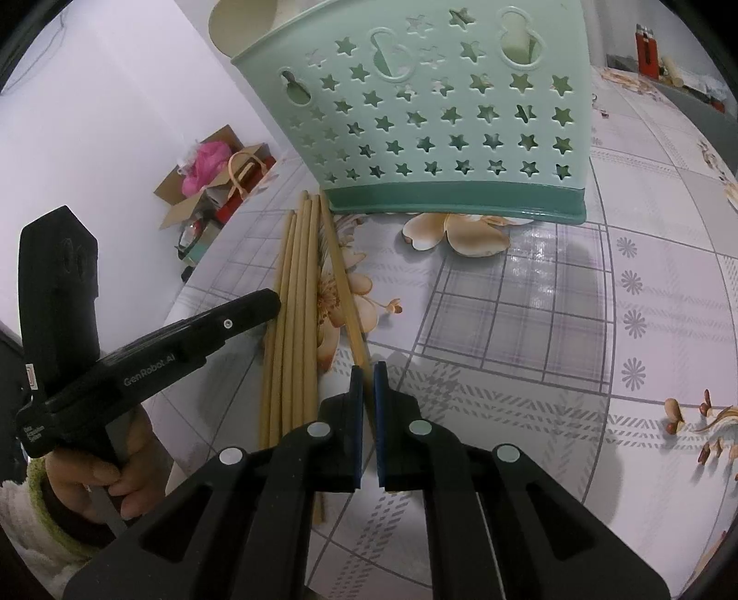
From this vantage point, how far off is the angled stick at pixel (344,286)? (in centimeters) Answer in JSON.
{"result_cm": 16.7}

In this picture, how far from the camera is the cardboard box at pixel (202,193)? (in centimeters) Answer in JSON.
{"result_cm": 93.5}

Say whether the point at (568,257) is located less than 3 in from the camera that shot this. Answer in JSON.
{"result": false}

